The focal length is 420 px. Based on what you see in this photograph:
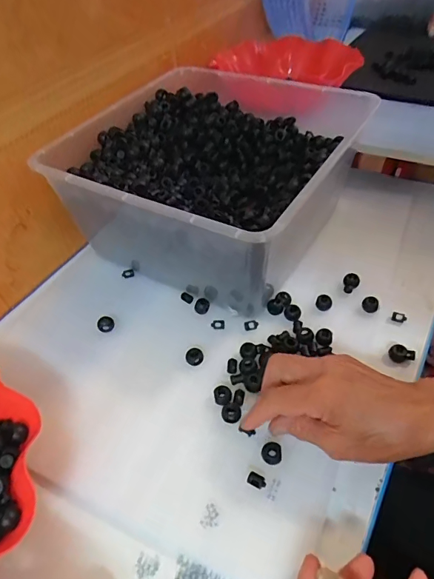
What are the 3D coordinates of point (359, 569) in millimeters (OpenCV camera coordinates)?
(93, 183, 275)

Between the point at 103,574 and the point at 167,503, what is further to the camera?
the point at 167,503

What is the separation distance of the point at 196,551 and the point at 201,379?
0.483 ft

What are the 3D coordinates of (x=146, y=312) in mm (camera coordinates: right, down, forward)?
(-80, 26, 475)

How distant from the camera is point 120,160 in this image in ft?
1.615

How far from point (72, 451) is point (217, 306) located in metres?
0.201

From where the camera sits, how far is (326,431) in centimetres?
30.8

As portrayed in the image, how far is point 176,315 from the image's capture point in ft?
1.552

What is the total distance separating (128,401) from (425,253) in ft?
1.302

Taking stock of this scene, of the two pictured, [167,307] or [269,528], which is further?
[167,307]

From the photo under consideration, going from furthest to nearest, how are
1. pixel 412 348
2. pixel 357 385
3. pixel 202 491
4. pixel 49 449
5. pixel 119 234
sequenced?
pixel 119 234 > pixel 412 348 > pixel 49 449 > pixel 202 491 > pixel 357 385

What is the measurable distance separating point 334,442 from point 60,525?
0.230 metres

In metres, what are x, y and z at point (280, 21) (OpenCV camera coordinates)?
(0.121, -0.512, 0.802)

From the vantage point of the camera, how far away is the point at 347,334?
0.444m

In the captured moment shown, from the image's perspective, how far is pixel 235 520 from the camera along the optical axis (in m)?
0.326

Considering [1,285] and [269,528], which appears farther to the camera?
[1,285]

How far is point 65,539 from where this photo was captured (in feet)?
1.096

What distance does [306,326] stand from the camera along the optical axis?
1.453 feet

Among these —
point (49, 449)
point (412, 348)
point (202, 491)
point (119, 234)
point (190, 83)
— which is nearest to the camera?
point (202, 491)

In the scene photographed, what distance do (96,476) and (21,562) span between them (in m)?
0.079

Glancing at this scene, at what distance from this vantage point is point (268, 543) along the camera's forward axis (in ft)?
1.032

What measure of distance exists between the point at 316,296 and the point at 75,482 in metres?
0.299

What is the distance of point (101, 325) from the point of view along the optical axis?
0.456 metres
